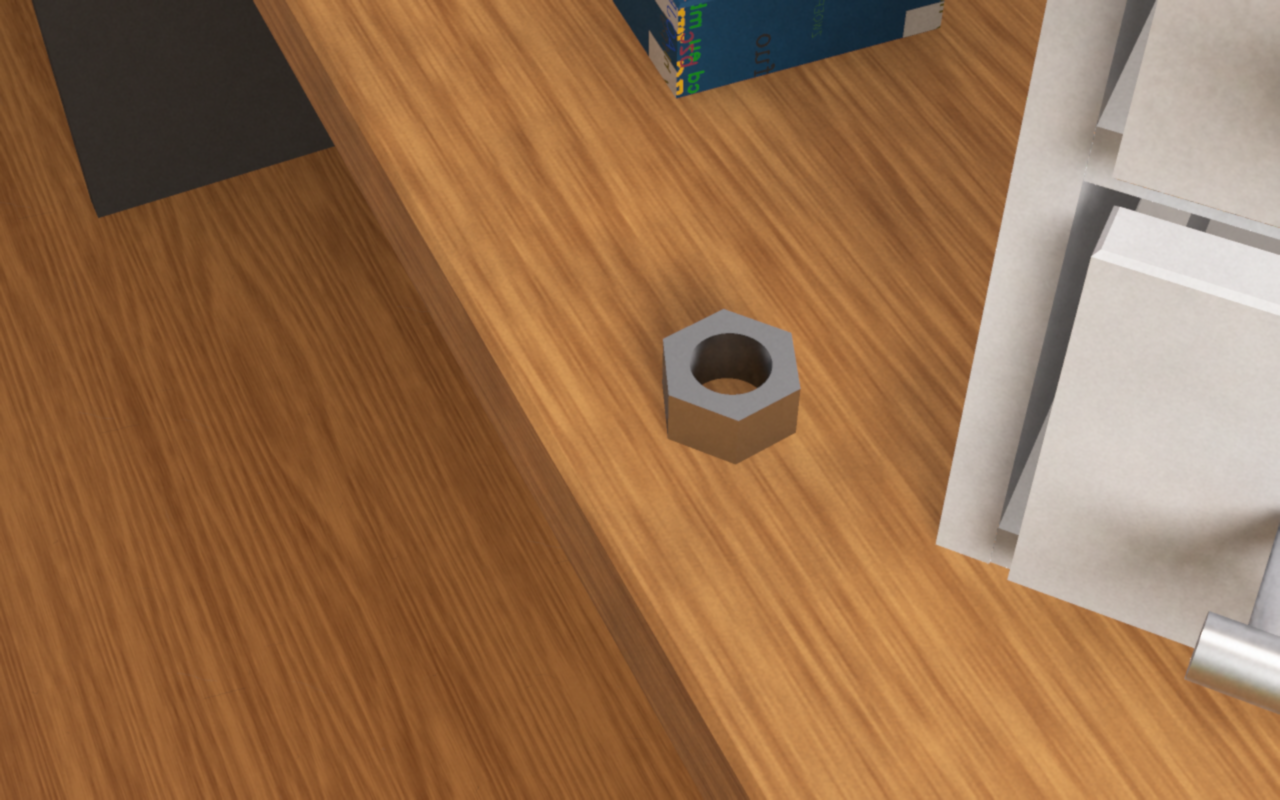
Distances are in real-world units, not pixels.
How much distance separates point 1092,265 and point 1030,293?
2.6 cm

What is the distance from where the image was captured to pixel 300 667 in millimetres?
1070

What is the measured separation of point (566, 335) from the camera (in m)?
0.392

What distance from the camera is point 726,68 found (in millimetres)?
440

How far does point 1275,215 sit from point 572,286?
177 mm

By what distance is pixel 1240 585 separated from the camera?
1.019 ft

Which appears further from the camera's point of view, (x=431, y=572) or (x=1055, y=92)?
(x=431, y=572)

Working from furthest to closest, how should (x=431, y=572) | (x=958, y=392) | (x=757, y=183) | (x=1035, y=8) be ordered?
(x=431, y=572)
(x=1035, y=8)
(x=757, y=183)
(x=958, y=392)

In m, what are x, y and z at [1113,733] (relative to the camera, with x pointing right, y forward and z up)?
(0.083, 0.330, -0.059)

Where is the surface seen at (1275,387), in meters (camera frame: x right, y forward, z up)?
(0.094, 0.277, 0.002)

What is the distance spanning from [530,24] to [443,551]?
69.5 cm

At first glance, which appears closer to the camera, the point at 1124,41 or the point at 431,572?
the point at 1124,41

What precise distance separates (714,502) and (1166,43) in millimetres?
147

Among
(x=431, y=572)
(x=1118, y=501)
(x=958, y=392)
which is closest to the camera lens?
(x=1118, y=501)

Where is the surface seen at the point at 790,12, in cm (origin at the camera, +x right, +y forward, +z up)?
(3.5, 43.5, 9.0)

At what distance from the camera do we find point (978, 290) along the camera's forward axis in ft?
1.316

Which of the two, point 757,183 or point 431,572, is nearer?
point 757,183

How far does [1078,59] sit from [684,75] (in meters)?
0.180

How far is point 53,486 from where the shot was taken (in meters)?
1.155

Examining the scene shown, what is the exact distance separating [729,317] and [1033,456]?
0.217 ft

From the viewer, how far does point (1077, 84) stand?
26.9 centimetres

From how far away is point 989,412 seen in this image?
325mm

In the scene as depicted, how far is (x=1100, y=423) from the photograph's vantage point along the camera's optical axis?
29.8cm
